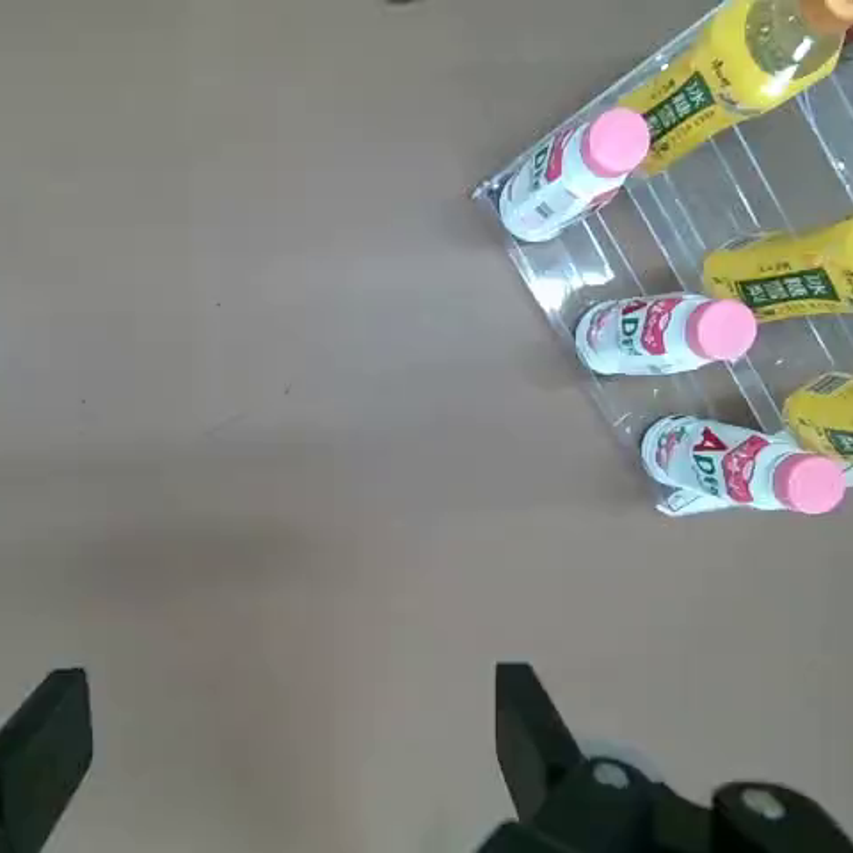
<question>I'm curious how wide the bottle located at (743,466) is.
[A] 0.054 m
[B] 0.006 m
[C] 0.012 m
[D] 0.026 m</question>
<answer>A</answer>
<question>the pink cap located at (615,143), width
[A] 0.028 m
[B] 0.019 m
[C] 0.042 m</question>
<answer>C</answer>
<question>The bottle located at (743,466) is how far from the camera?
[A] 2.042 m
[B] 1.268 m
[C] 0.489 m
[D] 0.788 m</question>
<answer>C</answer>
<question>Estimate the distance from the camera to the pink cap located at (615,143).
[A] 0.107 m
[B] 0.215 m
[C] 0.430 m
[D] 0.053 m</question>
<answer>C</answer>
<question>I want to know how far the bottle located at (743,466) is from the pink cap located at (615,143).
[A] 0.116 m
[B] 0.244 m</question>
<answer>B</answer>
